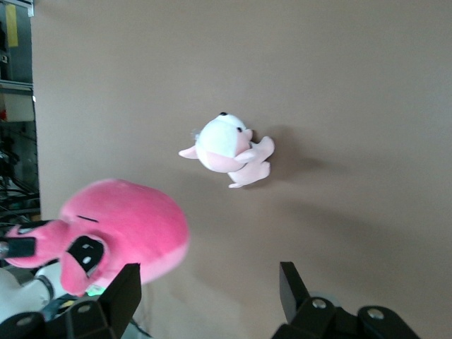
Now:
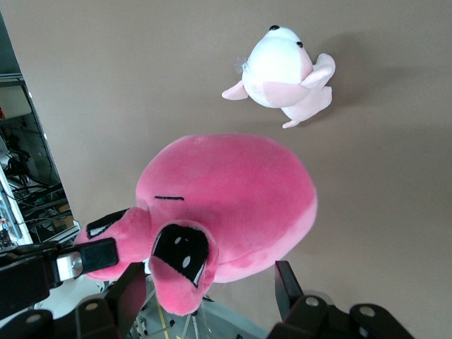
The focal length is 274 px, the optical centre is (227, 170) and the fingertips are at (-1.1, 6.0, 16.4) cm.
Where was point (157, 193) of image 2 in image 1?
[80, 213]
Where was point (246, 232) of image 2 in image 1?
[132, 253]
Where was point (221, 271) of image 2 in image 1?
[109, 275]
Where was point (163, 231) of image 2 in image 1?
[77, 238]
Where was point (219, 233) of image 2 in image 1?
[115, 249]
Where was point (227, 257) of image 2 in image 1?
[115, 266]
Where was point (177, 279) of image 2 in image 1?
[77, 269]
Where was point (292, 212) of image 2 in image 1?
[167, 248]
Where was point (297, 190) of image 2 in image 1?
[174, 234]
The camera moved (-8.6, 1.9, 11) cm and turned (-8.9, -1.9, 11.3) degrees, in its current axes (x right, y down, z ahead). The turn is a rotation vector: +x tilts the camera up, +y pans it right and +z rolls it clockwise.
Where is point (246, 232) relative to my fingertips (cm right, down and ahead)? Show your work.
Same point in image 1: (132, 253)
Lens distortion: small
Corrected for the turn = (132, 253) rotated by (8.9, 1.9, -11.3) degrees = (159, 223)
Parallax in x = 159 - 246 = -87 px
Pixels from centre = 159 - 227 = -68 px
Depth = (focal length * move right - pixels from centre * move ahead) / parallax = (274 * (-8.6) - (-68) * 11) / (-87) = (-2356.4 - (-748)) / (-87) = -1608.4 / (-87) = 18.5 cm
Right of the camera = (x - centre x) * depth / focal length = (246 - 227) * 18.5 / 274 = 1.3 cm
Down from the camera = (y - centre y) * depth / focal length = (232 - 170) * 18.5 / 274 = 4.2 cm
From the fingertips = (right, down, depth) - fingertips = (1.3, 4.2, 18.5) - (-1.1, 6.0, 16.4) = (2.4, -1.8, 2.1) cm
Between the fingers? no
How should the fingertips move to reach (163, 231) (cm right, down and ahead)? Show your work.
Same point in image 1: (77, 238)
Lens distortion: small
Corrected for the turn = (77, 238) rotated by (8.9, 1.9, -11.3) degrees = (104, 219)
Parallax in x = 104 - 163 = -59 px
Pixels from centre = 104 - 227 = -123 px
Depth = (focal length * move right - pixels from centre * move ahead) / parallax = (274 * (-8.6) - (-123) * 11) / (-59) = (-2356.4 - (-1353)) / (-59) = -1003.4 / (-59) = 17.0 cm
Right of the camera = (x - centre x) * depth / focal length = (163 - 227) * 17.0 / 274 = -4.0 cm
Down from the camera = (y - centre y) * depth / focal length = (231 - 170) * 17.0 / 274 = 3.8 cm
From the fingertips = (right, down, depth) - fingertips = (-4.0, 3.8, 17.0) - (-1.1, 6.0, 16.4) = (-2.9, -2.2, 0.6) cm
Between the fingers? no
